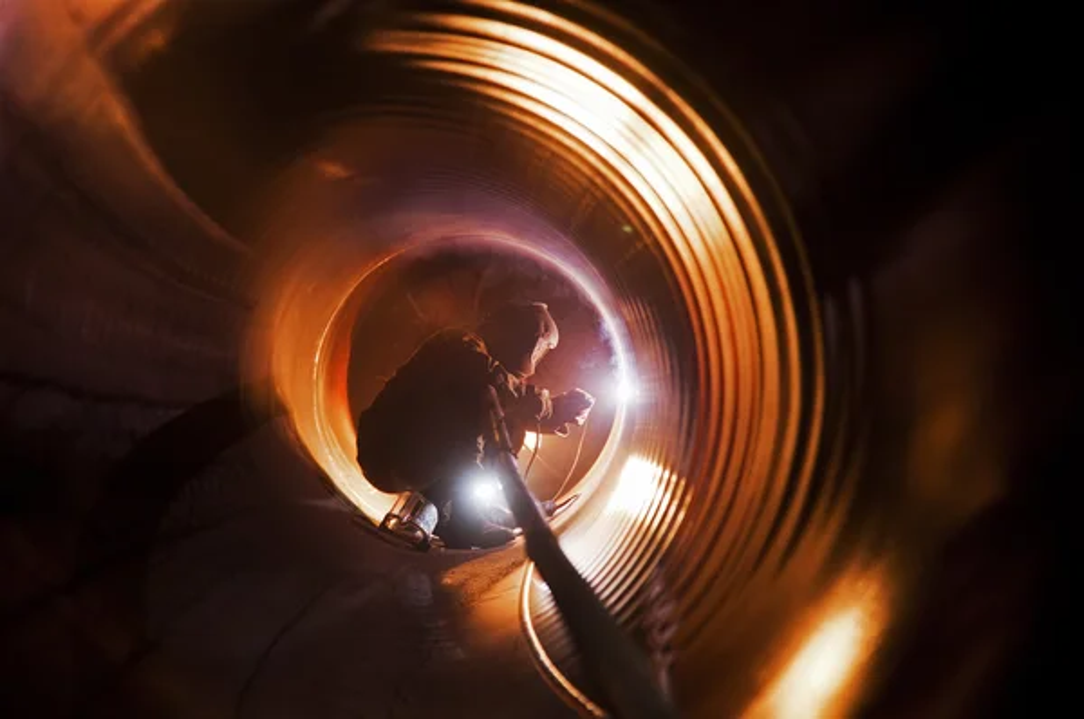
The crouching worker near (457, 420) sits 397 cm from the camera.
